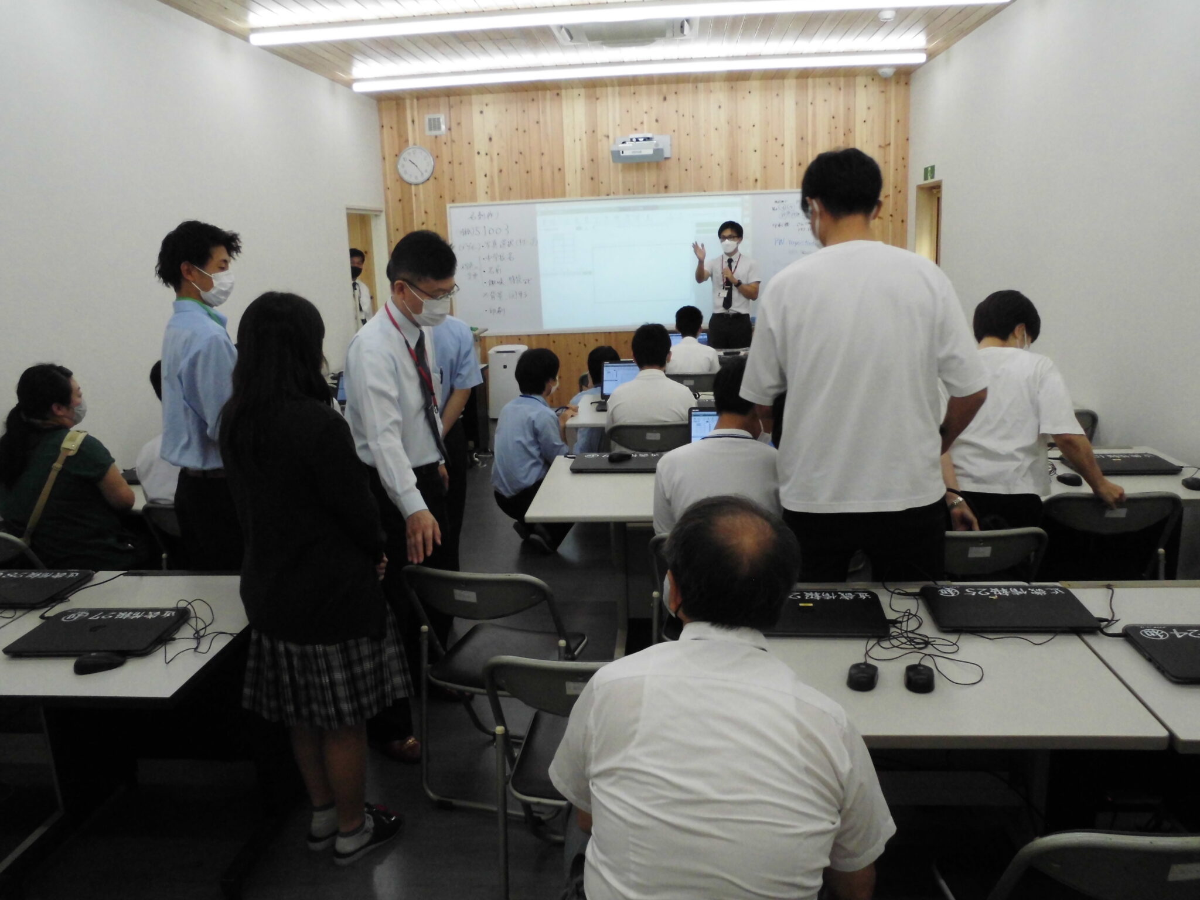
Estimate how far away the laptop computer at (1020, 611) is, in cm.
222.6
